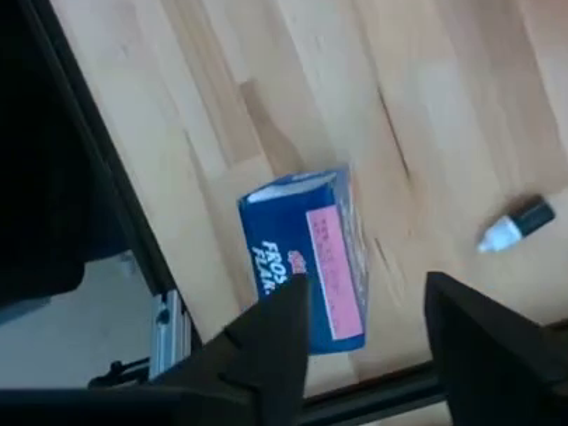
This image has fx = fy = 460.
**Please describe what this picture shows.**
The picture shows a wooden tabletop holding a small blue cereal box with a pink label and a small white item with a black end, with dark gripper fingers visible at the lower edge.

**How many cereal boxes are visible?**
There is one cereal box visible.

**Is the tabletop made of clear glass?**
No, it appears to be wood.

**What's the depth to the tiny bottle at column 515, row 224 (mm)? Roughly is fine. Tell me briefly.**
The depth is 261 mm.

